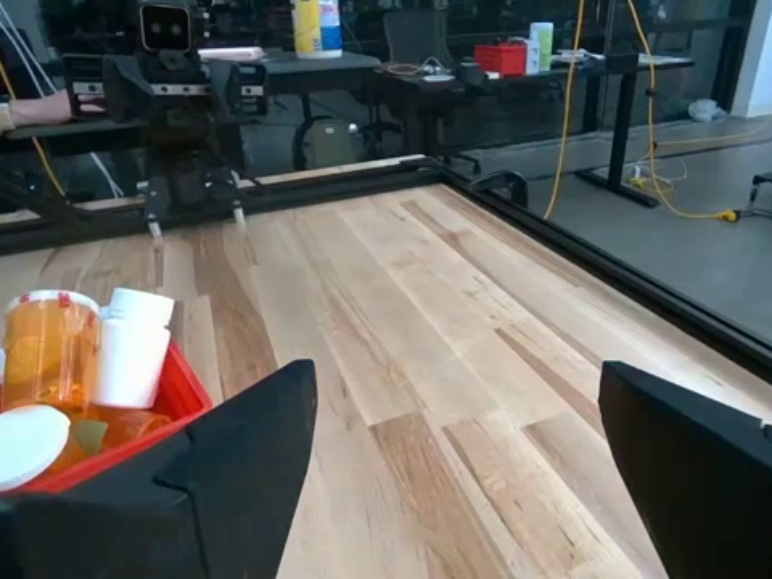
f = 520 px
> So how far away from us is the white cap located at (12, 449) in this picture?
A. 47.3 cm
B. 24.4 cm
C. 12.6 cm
B. 24.4 cm
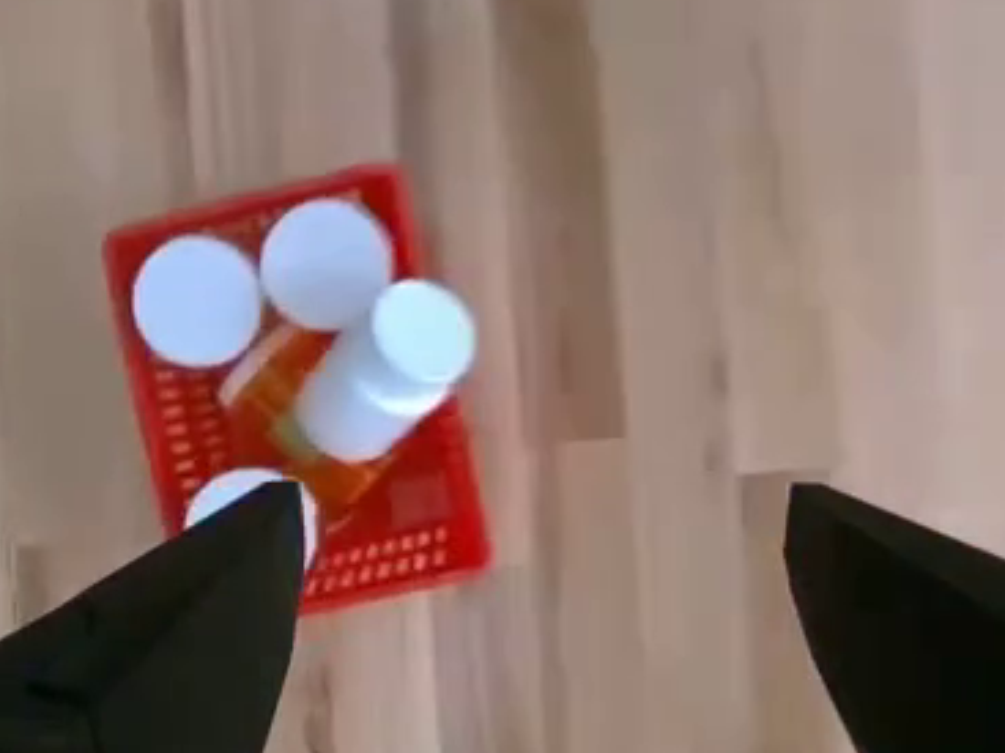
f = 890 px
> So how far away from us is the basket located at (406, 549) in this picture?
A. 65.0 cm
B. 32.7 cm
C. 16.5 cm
B. 32.7 cm
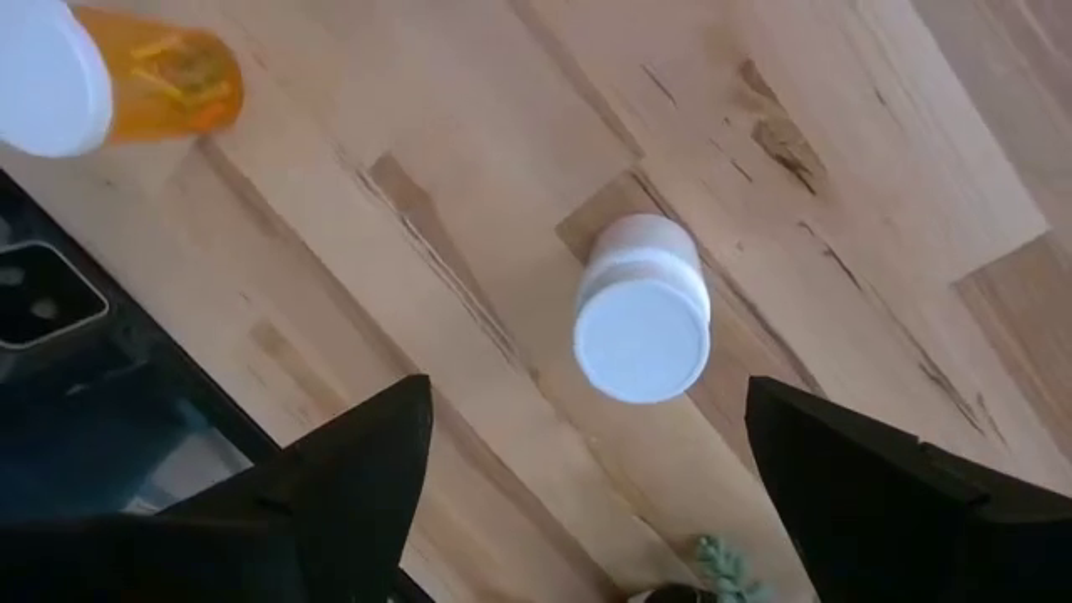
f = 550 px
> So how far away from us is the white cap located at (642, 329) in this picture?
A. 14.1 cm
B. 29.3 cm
A. 14.1 cm
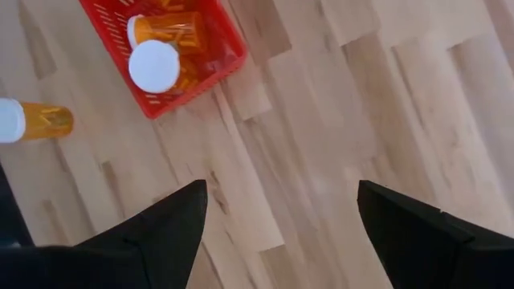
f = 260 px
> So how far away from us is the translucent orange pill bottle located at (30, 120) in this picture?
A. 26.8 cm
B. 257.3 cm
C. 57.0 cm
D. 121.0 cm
A. 26.8 cm
